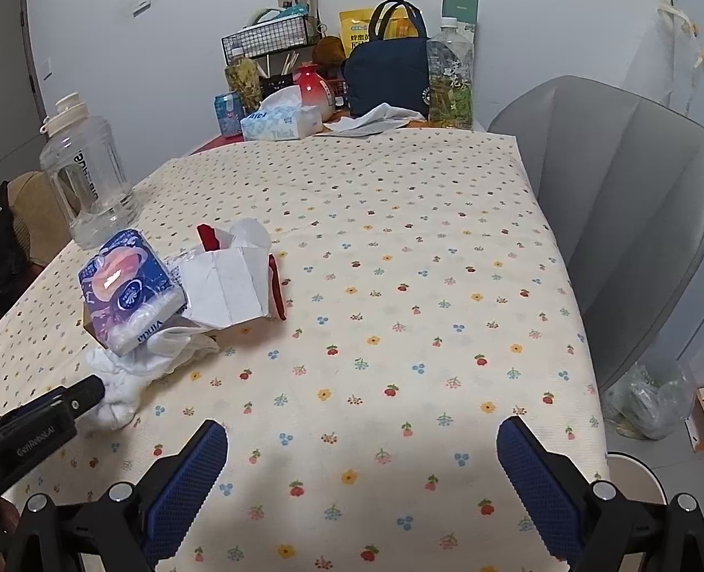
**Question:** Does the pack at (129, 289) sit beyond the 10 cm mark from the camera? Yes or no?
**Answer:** Yes

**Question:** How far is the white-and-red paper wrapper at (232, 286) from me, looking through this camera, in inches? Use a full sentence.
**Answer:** From where the picture was taken, the white-and-red paper wrapper at (232, 286) is about 7.4 in away.

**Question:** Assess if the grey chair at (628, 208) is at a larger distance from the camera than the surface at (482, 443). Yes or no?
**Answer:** Yes

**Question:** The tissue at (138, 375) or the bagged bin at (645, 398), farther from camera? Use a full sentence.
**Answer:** Looking at the tissue at (138, 375) and the bagged bin at (645, 398), the one further back is the bagged bin.

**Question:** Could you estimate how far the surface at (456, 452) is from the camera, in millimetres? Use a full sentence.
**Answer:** The z-distance from the camera to the surface at (456, 452) is 148 mm.

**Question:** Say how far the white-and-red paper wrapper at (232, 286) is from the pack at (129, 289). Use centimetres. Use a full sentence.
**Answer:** The Euclidean distance from the white-and-red paper wrapper at (232, 286) to the pack at (129, 289) measures 6.4 cm.

